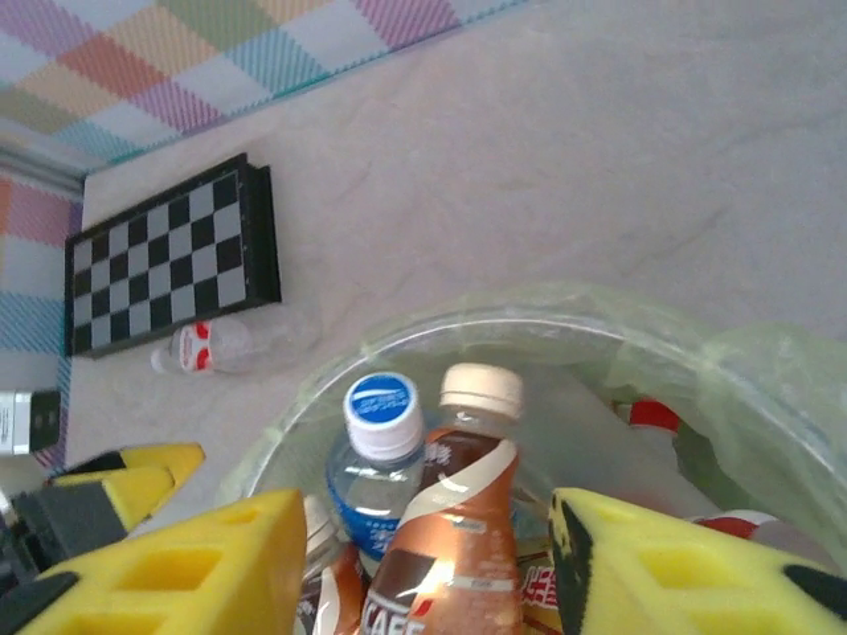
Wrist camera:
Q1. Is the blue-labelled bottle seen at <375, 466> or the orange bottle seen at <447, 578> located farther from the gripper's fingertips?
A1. blue-labelled bottle

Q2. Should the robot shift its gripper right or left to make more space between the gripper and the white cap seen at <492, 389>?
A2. left

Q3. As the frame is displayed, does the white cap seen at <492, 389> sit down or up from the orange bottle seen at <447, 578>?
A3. up

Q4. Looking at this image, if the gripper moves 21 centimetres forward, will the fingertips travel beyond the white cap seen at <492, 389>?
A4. yep

